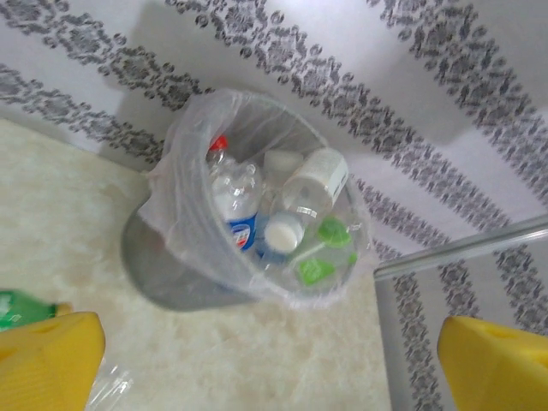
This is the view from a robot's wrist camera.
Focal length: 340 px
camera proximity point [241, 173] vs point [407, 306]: point [241, 173]
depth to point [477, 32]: 37.1 centimetres
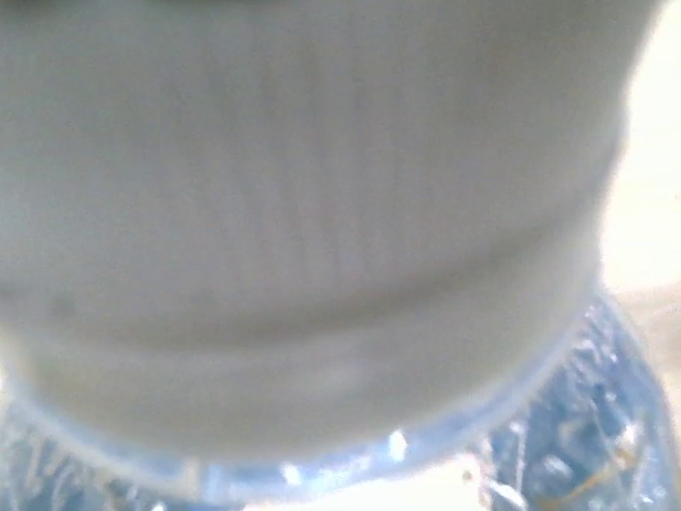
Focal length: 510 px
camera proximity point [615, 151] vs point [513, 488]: point [513, 488]
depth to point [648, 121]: 26.6 centimetres
